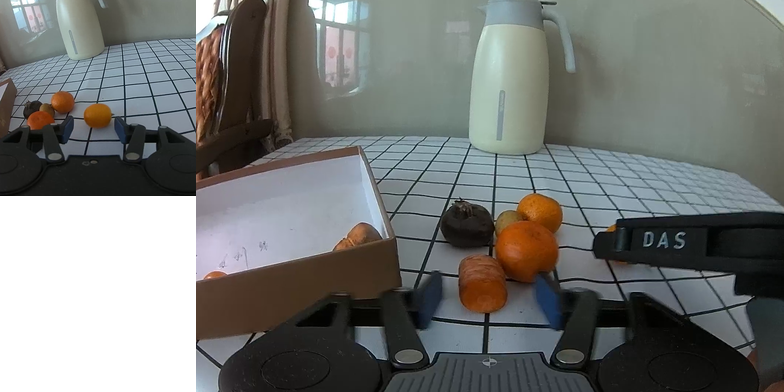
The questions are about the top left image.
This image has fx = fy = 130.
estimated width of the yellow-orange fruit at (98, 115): 3.4 centimeters.
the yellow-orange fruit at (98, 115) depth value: 14.6 centimeters.
